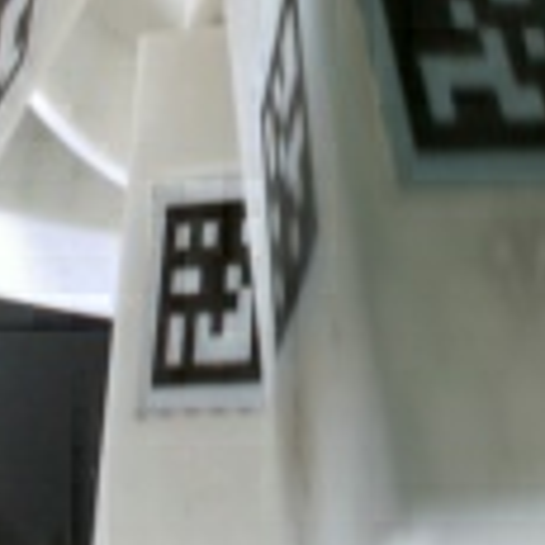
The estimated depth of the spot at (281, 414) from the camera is 90 mm.
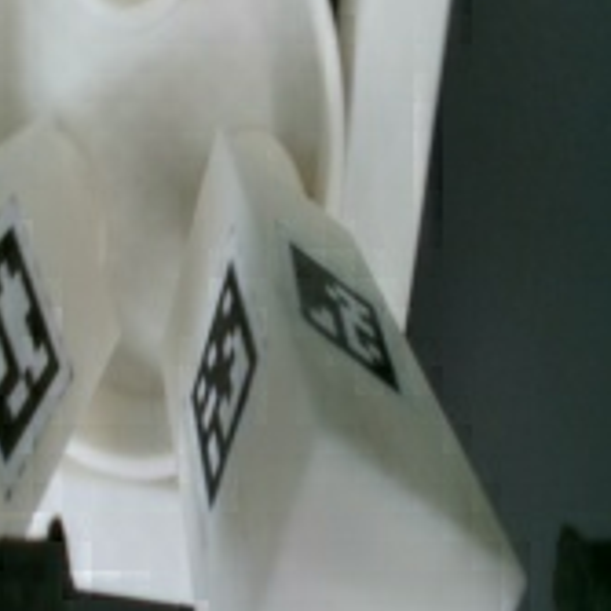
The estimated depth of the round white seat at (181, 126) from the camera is 158 mm.
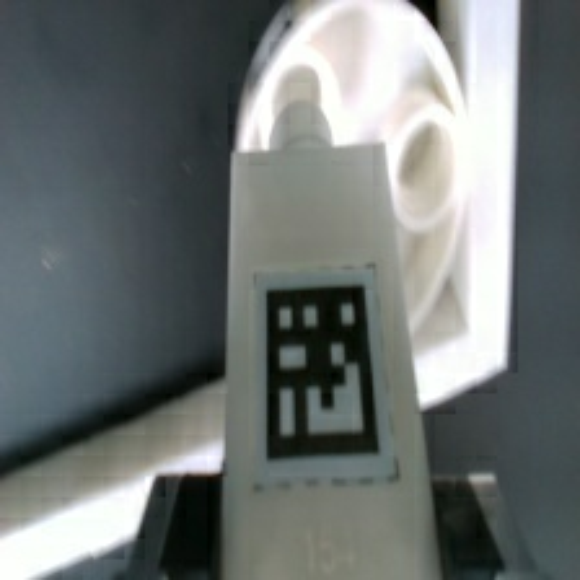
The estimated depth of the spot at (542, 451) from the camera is 270 mm.
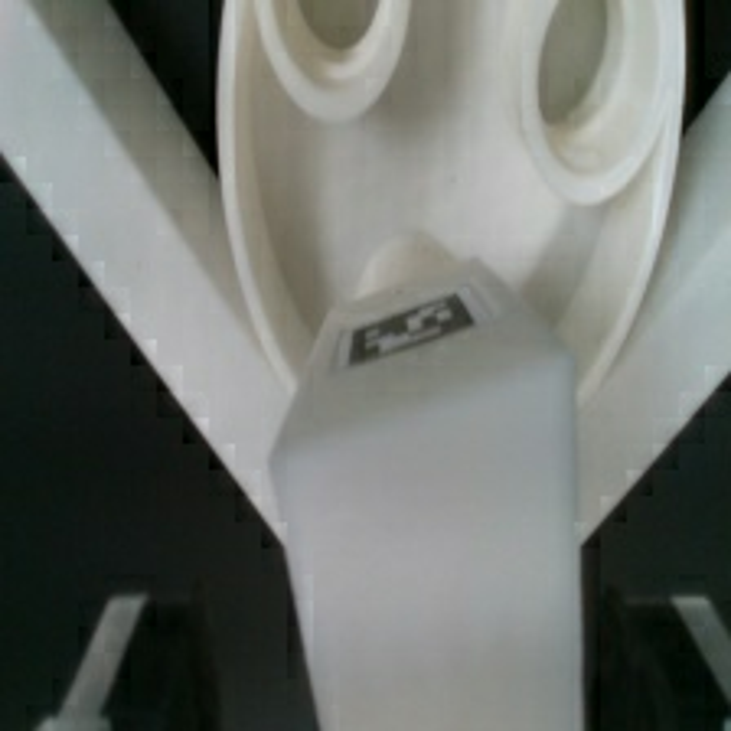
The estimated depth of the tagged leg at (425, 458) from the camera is 62 mm.
